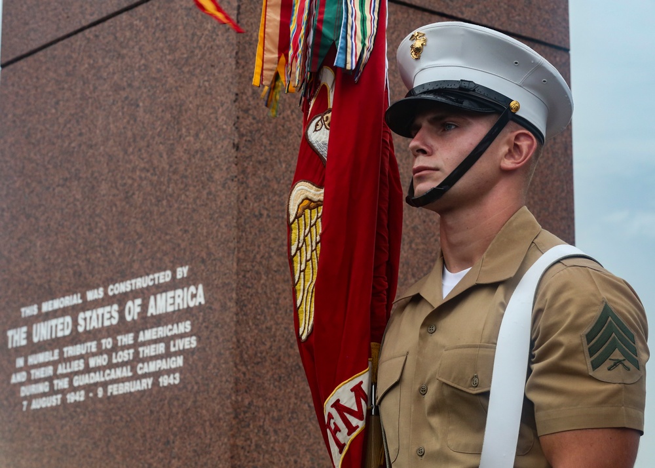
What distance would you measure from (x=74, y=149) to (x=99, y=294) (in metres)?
0.77

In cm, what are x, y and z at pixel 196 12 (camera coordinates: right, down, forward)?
(-58, -97, 455)

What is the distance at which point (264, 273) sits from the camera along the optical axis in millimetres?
4188

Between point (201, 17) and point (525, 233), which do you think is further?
point (201, 17)

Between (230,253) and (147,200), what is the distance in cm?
64

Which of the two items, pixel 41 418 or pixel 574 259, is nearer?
pixel 574 259

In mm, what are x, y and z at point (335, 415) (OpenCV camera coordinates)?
(19, 433, 2457)

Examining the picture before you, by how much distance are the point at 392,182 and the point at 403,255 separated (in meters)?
1.91

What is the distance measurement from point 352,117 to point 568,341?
0.93 metres

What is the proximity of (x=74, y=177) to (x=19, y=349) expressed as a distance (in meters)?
0.93

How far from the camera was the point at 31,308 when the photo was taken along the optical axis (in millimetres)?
5148

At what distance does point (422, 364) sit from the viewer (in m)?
2.21

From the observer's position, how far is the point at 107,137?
4.87 meters

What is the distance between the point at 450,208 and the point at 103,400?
9.04 ft

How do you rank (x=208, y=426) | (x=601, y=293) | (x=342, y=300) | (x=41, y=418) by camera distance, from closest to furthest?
(x=601, y=293) → (x=342, y=300) → (x=208, y=426) → (x=41, y=418)

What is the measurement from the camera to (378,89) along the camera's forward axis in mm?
2623

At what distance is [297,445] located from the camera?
4.14 m

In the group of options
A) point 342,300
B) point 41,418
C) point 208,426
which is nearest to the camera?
point 342,300

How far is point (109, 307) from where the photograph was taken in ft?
15.4

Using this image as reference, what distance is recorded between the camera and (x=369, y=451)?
7.86 ft

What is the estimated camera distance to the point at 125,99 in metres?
4.80

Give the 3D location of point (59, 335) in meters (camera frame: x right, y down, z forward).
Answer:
(-1.28, 0.49, 4.95)

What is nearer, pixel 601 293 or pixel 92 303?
pixel 601 293
